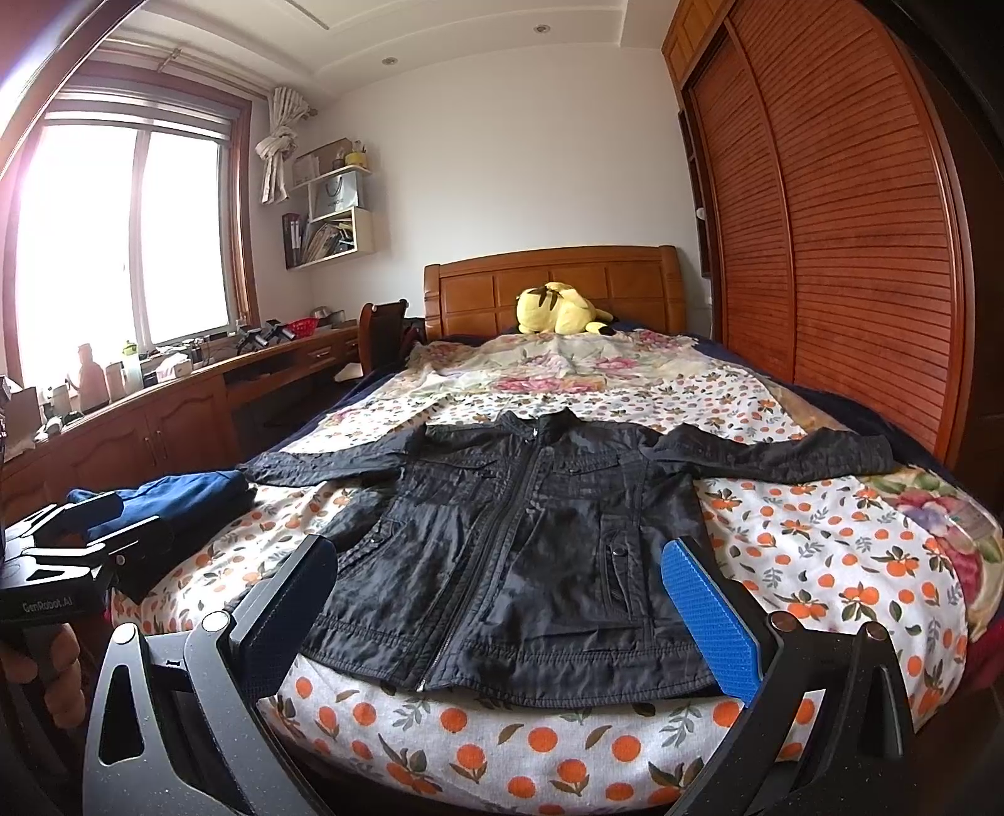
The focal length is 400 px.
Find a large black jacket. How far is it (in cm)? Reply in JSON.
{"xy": [500, 556], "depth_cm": 41.7}
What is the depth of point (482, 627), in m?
0.284
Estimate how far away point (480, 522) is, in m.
0.491
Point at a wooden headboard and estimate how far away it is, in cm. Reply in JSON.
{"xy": [635, 284], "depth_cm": 190.2}
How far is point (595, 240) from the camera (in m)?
1.947
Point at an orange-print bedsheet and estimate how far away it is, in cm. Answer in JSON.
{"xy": [486, 743], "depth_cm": 20.6}
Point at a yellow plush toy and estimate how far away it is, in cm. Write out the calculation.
Position in the image: (552, 307)
Opposite edges: (516, 307), (596, 308)
Span in pixels = sqrt((596 - 516)**2 + (308 - 307)**2) = 80 px
Actual span ~ 38.3 cm
Depth = focal length * actual span / span in pixels = 400 * 38.3 / 80 = 191.5 cm
